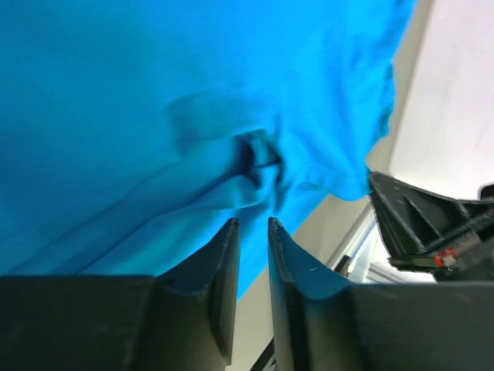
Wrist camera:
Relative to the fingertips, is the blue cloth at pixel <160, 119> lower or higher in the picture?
higher
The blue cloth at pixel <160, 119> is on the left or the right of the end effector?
left
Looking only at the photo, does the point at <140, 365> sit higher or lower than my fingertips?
lower
